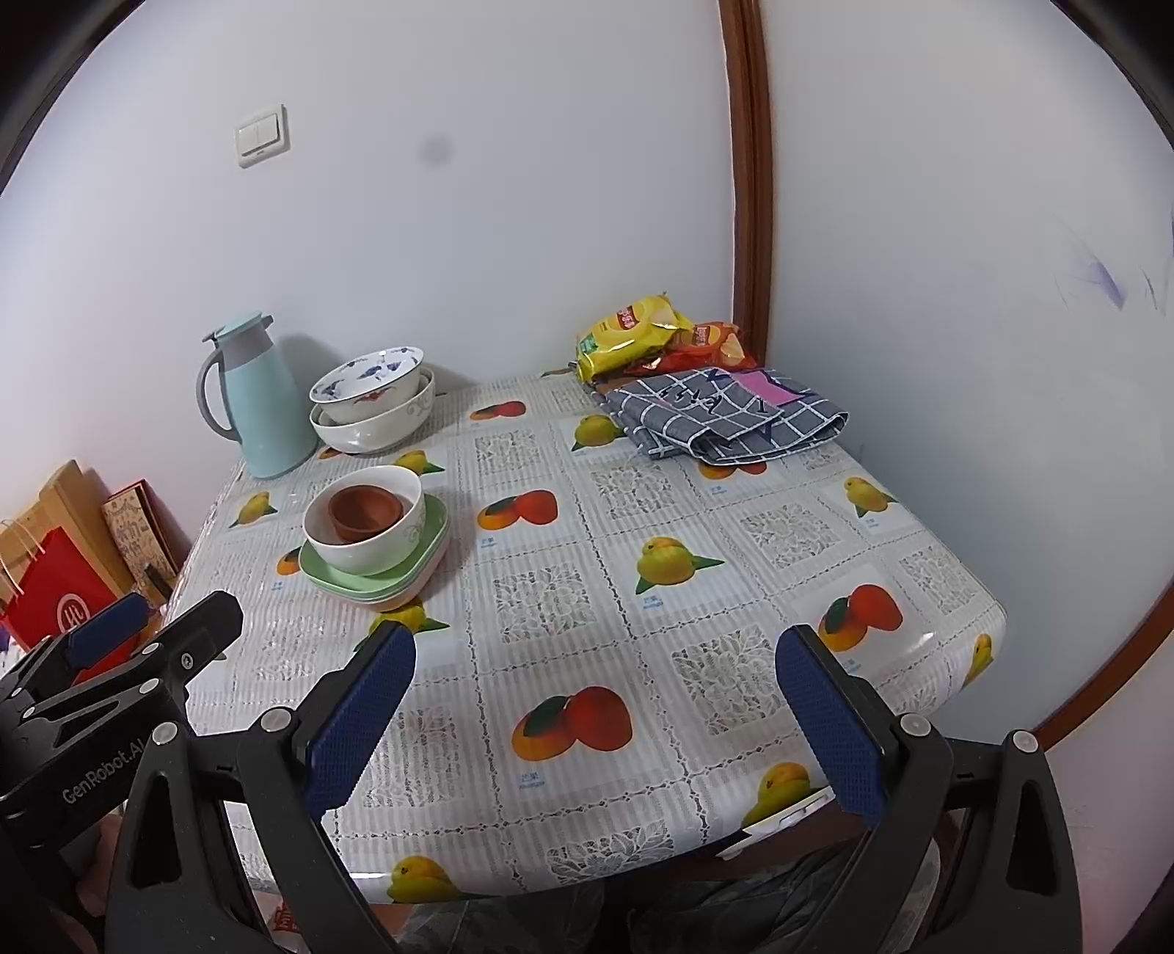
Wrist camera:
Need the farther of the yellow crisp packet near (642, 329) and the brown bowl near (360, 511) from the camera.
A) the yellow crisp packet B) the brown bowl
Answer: A
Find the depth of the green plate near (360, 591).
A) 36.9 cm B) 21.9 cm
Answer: A
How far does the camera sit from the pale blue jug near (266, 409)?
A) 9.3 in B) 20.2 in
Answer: B
